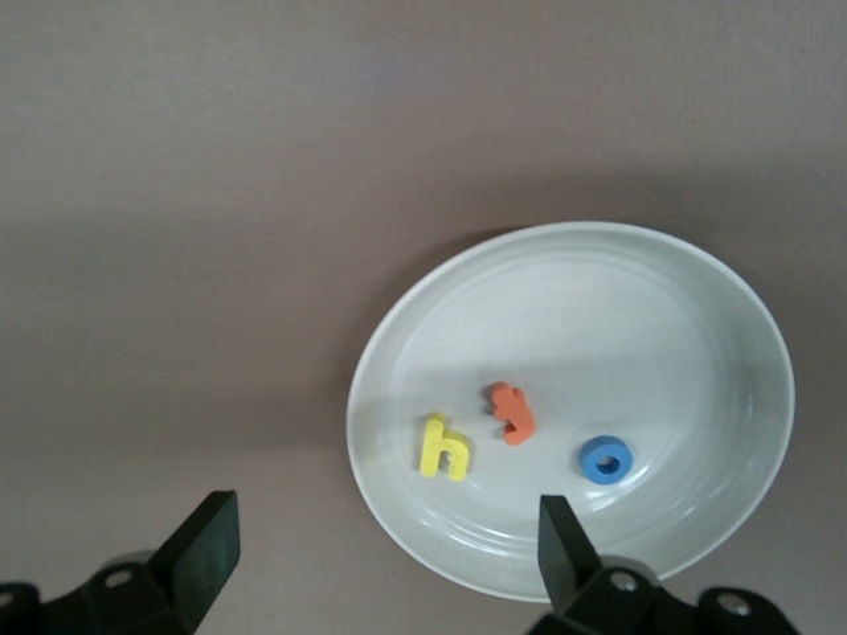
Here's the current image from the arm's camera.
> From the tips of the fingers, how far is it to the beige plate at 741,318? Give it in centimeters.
16.5
